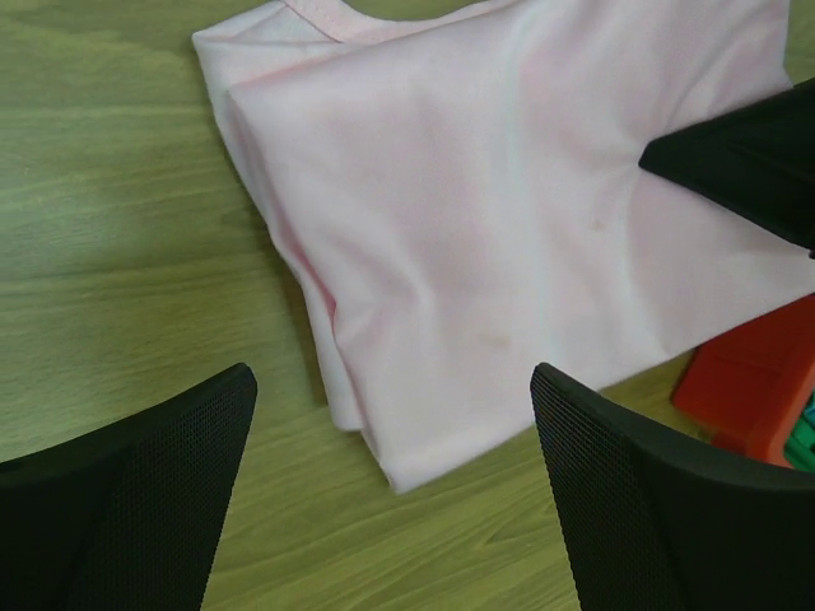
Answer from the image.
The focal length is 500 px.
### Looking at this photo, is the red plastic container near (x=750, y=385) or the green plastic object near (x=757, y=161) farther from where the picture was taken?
The red plastic container.

